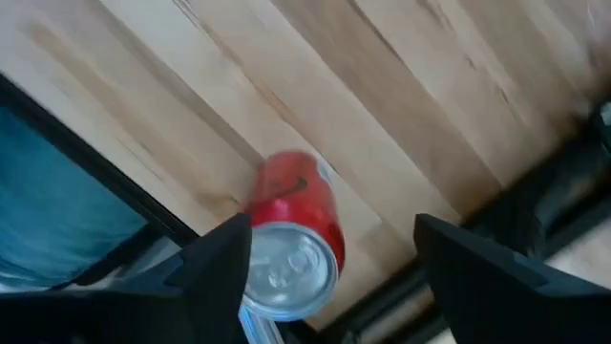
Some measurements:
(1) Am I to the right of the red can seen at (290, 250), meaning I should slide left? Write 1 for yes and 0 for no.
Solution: 1
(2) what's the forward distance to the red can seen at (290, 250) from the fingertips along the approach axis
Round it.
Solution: 1 in
